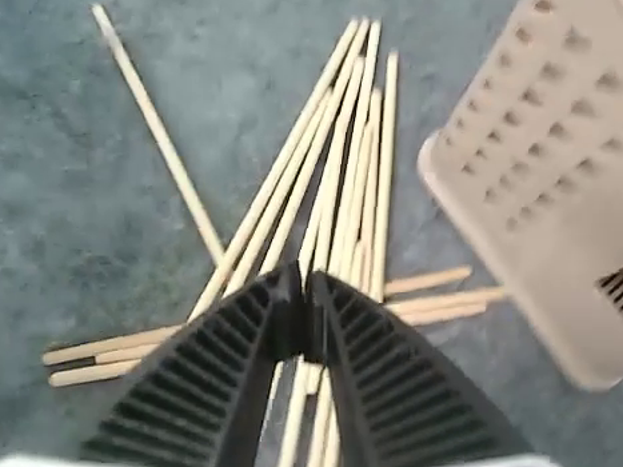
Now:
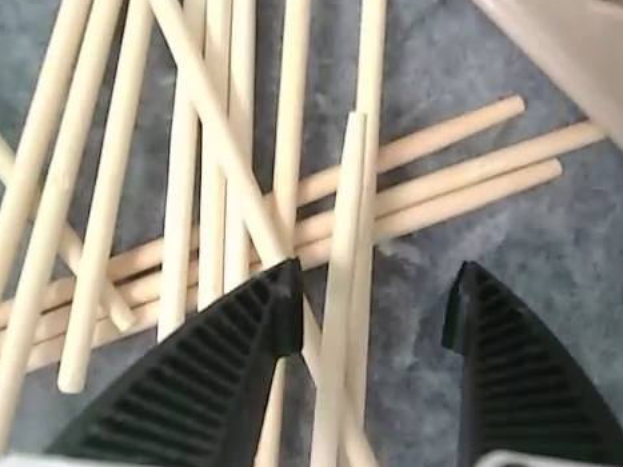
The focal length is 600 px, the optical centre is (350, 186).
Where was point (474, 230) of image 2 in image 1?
[437, 332]
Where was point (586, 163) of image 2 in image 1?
[499, 310]
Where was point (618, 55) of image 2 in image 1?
[513, 254]
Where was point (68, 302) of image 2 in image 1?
hidden
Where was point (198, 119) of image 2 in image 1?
[313, 248]
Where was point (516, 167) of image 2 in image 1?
[464, 304]
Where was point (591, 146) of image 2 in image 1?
[502, 300]
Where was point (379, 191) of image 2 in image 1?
[394, 302]
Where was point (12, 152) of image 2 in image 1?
[218, 248]
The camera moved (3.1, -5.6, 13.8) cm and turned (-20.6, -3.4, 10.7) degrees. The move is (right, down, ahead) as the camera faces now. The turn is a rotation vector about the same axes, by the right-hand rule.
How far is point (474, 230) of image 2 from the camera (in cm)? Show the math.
In image 1: (437, 332)
Lens distortion: small
With the camera's turn undone = (437, 332) rotated by (20.6, 3.4, -10.7) degrees = (478, 93)
Shift in y = 93 - 230 = -137 px
Pixels from centre = 93 - 186 = -93 px
Depth = (focal length * move down - pixels from centre * move ahead) / shift = (600 * (-5.6) - (-93) * 13.8) / (-137) = (-3360 - (-1283.4)) / (-137) = -2076.6 / (-137) = 15.2 cm
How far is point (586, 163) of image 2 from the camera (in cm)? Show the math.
In image 1: (499, 310)
Lens distortion: small
With the camera's turn undone = (499, 310) rotated by (20.6, 3.4, -10.7) degrees = (538, 59)
Shift in y = 59 - 163 = -104 px
Pixels from centre = 59 - 186 = -127 px
Depth = (focal length * move down - pixels from centre * move ahead) / shift = (600 * (-5.6) - (-127) * 13.8) / (-104) = (-3360 - (-1752.6)) / (-104) = -1607.4 / (-104) = 15.5 cm
